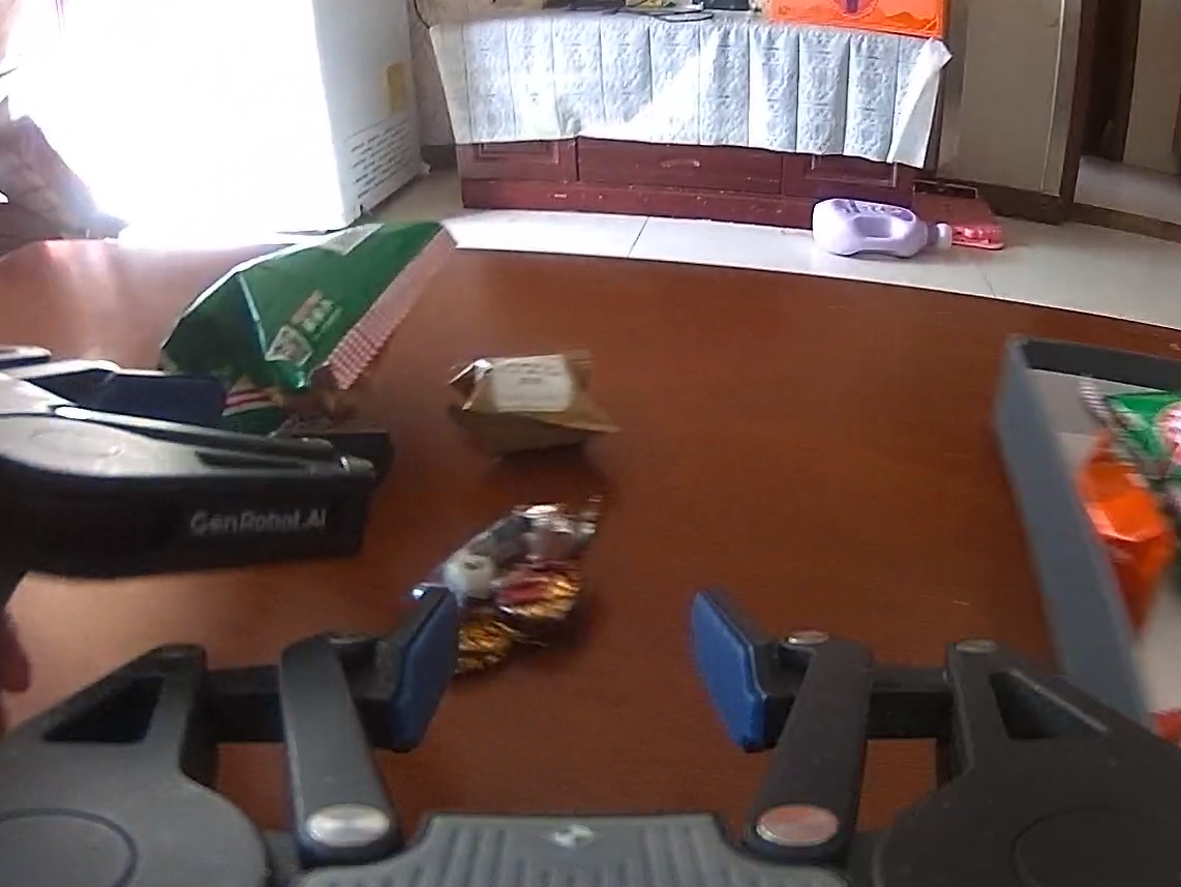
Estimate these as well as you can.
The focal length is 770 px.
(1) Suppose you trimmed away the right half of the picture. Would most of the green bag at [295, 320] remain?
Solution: Yes
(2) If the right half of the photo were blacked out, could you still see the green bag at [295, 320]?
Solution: Yes
